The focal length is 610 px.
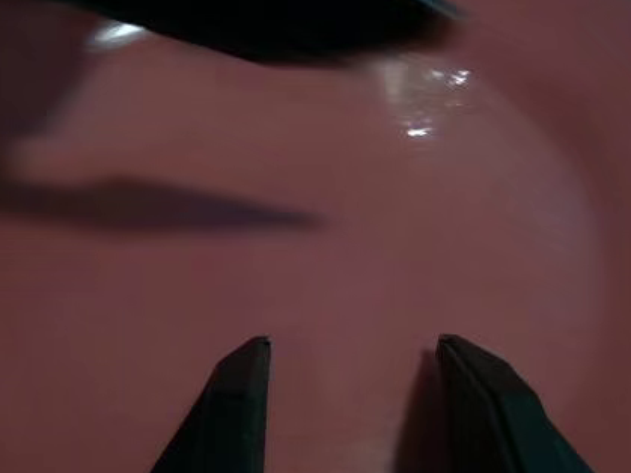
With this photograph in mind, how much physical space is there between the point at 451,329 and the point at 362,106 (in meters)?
0.06

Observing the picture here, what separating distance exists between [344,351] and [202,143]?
0.06 m

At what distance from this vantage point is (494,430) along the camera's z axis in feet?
0.26

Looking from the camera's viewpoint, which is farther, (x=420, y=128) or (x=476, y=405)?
(x=420, y=128)

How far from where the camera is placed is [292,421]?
3.92 inches

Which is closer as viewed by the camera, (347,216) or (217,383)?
(217,383)

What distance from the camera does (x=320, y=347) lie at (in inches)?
4.32

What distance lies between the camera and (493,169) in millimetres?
143

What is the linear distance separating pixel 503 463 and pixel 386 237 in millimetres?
62

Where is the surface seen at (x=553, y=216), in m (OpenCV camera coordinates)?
(0.052, -0.004, 0.137)

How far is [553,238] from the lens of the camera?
0.437 feet

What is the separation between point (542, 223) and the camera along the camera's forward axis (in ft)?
0.45

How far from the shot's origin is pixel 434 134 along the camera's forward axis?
0.15 m

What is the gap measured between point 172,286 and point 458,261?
0.06m

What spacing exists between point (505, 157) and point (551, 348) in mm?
50

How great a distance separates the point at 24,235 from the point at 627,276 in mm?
119

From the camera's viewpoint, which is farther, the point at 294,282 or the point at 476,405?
the point at 294,282

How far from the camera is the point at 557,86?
0.15 meters

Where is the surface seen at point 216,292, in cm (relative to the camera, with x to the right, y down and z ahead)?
(-1.9, 1.1, 11.4)

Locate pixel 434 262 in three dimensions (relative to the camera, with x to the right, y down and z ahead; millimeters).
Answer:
(24, 5, 126)

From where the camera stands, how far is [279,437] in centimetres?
9.7
